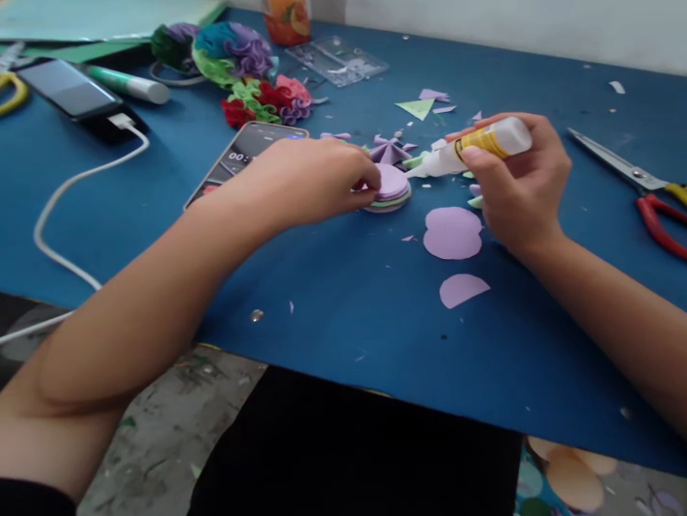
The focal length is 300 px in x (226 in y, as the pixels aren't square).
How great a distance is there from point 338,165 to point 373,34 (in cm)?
43.6

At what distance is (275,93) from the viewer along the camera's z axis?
308 millimetres

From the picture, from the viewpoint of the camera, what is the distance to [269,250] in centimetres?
27.9

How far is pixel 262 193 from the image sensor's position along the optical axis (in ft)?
0.580

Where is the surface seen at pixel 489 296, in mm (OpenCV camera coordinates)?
(122, 42, 257)

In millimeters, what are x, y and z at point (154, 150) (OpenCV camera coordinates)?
(-206, -156, 329)

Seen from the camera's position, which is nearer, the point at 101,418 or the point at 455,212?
the point at 101,418

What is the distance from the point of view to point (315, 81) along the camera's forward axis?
1.182 feet

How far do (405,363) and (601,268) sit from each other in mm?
160

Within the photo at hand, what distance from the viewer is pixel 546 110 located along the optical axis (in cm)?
33.1

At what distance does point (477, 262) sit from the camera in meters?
0.267

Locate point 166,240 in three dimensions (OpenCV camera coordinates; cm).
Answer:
(-10.4, -1.5, 18.8)

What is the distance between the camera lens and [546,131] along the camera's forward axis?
0.170 meters

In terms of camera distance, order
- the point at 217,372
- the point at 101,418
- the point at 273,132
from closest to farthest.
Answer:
the point at 101,418, the point at 273,132, the point at 217,372

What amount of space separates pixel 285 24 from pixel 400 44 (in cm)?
16.5

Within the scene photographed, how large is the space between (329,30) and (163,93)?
0.951 feet

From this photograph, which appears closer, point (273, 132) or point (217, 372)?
point (273, 132)

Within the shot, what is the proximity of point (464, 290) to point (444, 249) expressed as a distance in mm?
48

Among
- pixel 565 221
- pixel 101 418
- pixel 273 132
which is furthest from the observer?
pixel 273 132

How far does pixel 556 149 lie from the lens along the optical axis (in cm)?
17.3

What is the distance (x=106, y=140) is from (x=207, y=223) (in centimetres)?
24.7

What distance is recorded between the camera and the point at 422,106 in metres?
0.335
